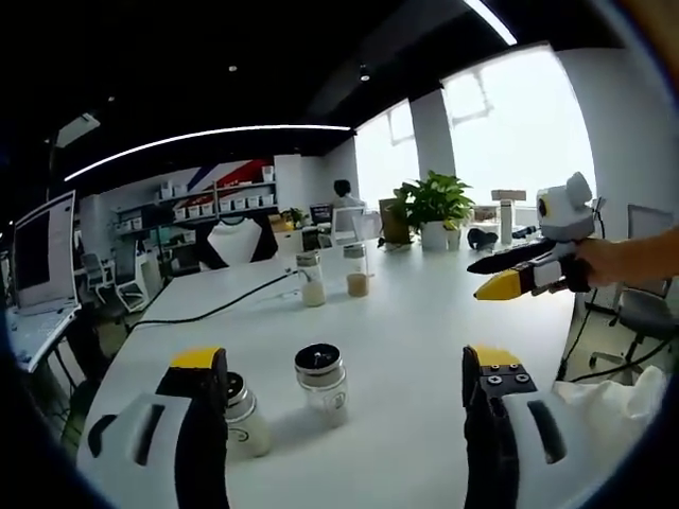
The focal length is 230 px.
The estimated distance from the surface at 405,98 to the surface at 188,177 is 15.7 ft.
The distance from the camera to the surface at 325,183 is 17.7 ft.
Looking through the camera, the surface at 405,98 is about 8.7 ft away.
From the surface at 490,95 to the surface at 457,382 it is 9.2 ft.
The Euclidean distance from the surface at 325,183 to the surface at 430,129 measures 10.9 ft.
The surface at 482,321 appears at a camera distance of 1.1 ft.
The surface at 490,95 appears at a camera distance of 5.4 ft.
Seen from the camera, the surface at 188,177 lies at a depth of 13.2 ft.
